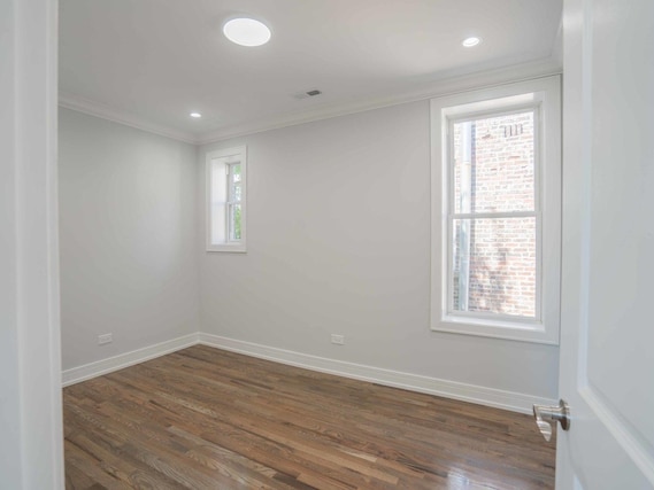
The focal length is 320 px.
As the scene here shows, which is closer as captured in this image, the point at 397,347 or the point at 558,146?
the point at 558,146

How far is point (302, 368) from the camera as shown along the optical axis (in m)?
3.53

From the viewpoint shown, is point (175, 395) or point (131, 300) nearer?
point (175, 395)

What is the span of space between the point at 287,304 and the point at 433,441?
2.00m

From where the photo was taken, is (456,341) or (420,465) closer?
(420,465)

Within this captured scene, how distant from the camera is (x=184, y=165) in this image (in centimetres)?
421

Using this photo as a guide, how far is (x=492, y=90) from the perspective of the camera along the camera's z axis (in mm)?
2704

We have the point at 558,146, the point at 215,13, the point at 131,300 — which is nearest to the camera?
the point at 215,13

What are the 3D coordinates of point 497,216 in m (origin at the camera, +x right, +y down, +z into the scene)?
(1.48, -0.25, 2.82)

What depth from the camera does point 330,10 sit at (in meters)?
1.95

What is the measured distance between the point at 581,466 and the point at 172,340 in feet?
14.1

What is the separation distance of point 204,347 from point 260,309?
1050 mm

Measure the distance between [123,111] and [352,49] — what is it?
8.58ft

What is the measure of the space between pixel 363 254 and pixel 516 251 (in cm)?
134

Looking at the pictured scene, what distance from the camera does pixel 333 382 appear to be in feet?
10.4

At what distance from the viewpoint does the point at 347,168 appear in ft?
10.9

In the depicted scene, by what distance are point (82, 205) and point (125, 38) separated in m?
1.81

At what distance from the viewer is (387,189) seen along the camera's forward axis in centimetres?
311

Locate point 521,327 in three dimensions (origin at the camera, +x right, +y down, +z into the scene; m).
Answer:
(1.59, 0.68, 2.65)

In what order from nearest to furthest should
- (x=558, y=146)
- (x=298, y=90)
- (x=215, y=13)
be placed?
(x=215, y=13) → (x=558, y=146) → (x=298, y=90)

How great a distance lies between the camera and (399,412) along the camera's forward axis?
2594 millimetres

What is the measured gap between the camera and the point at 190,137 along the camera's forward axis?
4215mm

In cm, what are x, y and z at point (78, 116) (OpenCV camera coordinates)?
(-249, -129, 316)
